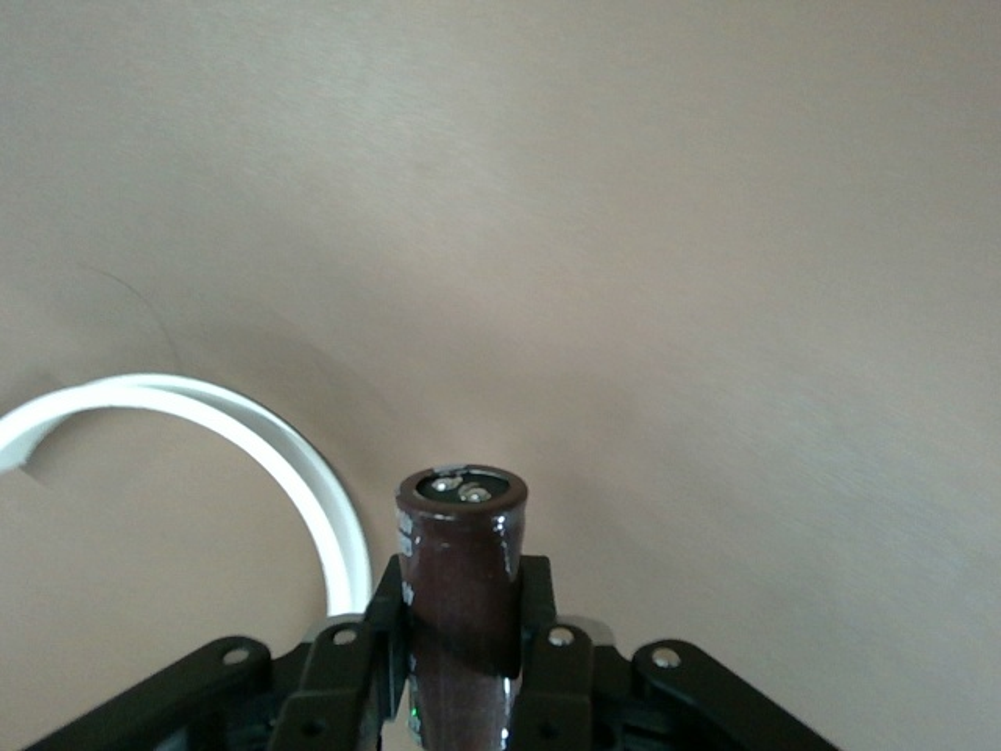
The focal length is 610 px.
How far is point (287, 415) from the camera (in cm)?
23.5
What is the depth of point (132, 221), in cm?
22.5
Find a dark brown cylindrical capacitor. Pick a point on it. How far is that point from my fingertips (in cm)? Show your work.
Where the fingertips would meet: pixel (467, 611), depth: about 16.4 cm
Dark brown cylindrical capacitor: pixel (459, 579), depth: about 12.5 cm
Ahead = object depth - fingertip depth = 12.5 - 16.4 = -3.9 cm
Right of the fingertips: about 0.1 cm
Down from the fingertips: about -2.1 cm
Straight-line distance = sqrt(ahead^2 + right^2 + down^2) = sqrt((-3.9)^2 + 0.1^2 + (-2.1)^2) = 4.4 cm
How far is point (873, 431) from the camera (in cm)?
22.2
